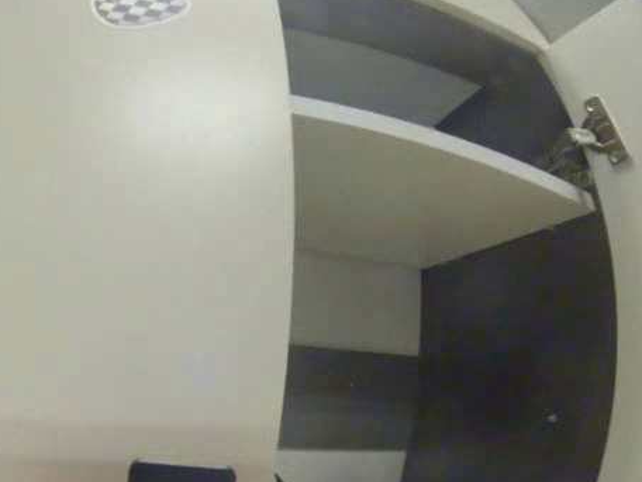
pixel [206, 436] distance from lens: 142 mm
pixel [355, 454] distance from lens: 485 mm
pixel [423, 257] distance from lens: 508 mm
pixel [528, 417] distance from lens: 338 mm
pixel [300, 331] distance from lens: 518 mm
